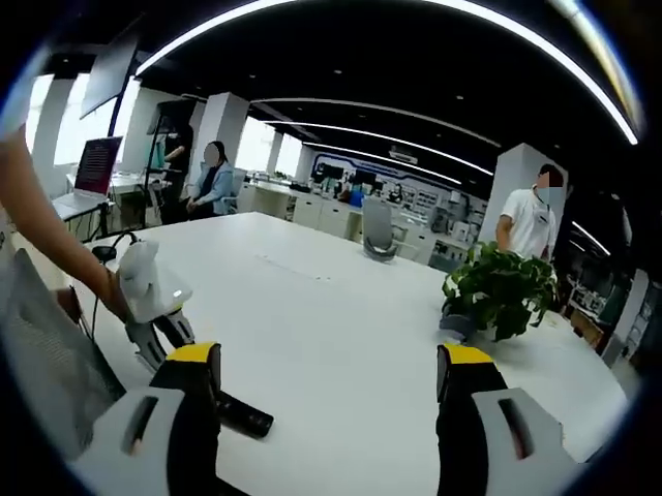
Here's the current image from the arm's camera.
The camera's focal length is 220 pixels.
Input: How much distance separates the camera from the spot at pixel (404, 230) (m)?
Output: 2.58
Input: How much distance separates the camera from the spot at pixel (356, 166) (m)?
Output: 4.67
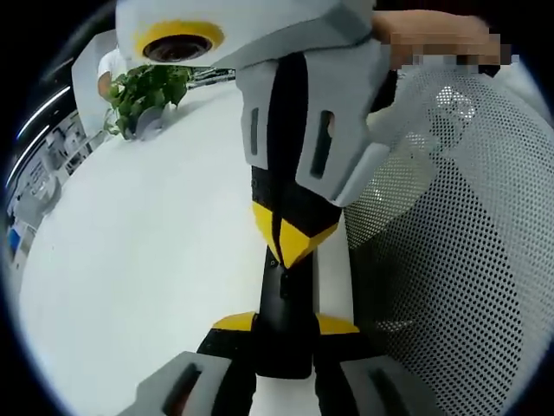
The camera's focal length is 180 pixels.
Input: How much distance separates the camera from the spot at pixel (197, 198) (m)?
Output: 0.20
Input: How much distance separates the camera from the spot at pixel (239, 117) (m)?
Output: 0.39
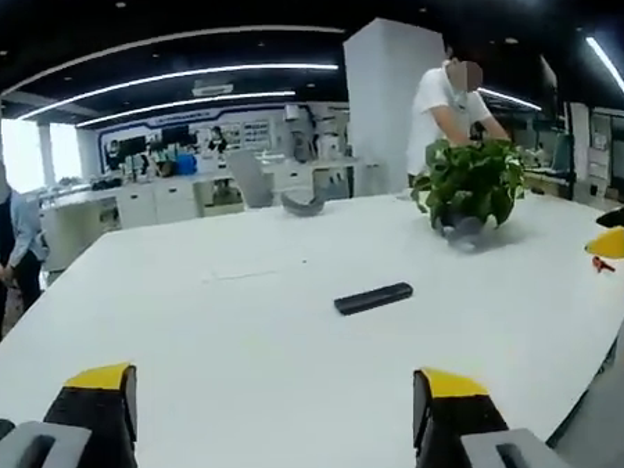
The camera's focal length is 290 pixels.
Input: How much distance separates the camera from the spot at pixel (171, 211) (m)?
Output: 2.46
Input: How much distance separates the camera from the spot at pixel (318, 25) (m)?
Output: 2.80
